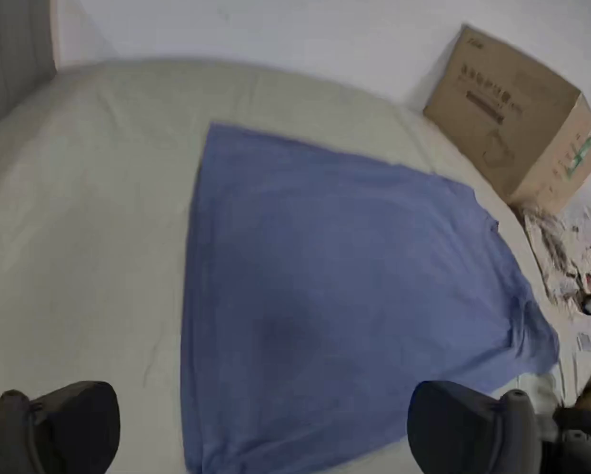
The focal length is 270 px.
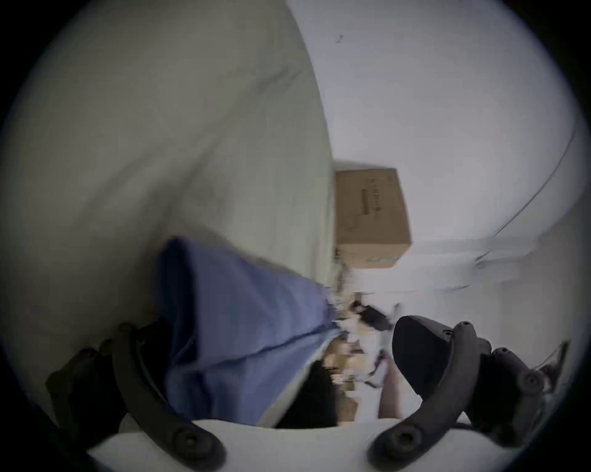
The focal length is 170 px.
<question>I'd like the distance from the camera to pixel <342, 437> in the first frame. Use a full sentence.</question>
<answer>The depth of pixel <342, 437> in the first frame is 7.7 inches.</answer>
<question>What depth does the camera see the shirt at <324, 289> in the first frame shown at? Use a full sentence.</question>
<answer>The depth of the shirt at <324, 289> in the first frame shown is 11.5 inches.</answer>
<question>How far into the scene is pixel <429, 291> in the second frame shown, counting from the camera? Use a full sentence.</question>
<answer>Looking through the camera, pixel <429, 291> in the second frame shown is about 111.9 inches away.</answer>
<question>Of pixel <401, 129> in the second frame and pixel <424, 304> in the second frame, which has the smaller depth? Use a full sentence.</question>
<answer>When pixel <401, 129> in the second frame and pixel <424, 304> in the second frame are compared by distance to the camera, the closer is pixel <401, 129> in the second frame.</answer>
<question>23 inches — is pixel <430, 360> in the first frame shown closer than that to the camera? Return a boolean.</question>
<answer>true</answer>
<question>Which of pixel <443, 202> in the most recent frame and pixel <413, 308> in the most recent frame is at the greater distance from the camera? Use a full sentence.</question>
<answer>Measured from the camera, the farther of pixel <443, 202> in the most recent frame and pixel <413, 308> in the most recent frame is pixel <413, 308> in the most recent frame.</answer>
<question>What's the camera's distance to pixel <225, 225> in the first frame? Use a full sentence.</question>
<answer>From the lens, pixel <225, 225> in the first frame is about 12.1 inches away.</answer>
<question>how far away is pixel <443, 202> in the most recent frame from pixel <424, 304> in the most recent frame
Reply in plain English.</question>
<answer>Straight-line distance, pixel <424, 304> in the most recent frame to pixel <443, 202> in the most recent frame: 101.1 inches.</answer>
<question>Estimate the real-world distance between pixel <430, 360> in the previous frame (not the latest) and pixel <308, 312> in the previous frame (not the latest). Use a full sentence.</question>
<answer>Pixel <308, 312> in the previous frame (not the latest) lies at a distance from pixel <430, 360> in the previous frame (not the latest) of about 6.5 inches.</answer>
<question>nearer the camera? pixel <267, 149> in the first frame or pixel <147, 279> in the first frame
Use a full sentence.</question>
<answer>Of pixel <267, 149> in the first frame and pixel <147, 279> in the first frame, the camera is closer to pixel <147, 279> in the first frame.</answer>
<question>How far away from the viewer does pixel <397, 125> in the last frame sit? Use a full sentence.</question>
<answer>In camera coordinates, pixel <397, 125> in the last frame has a depth of 31.4 inches.</answer>
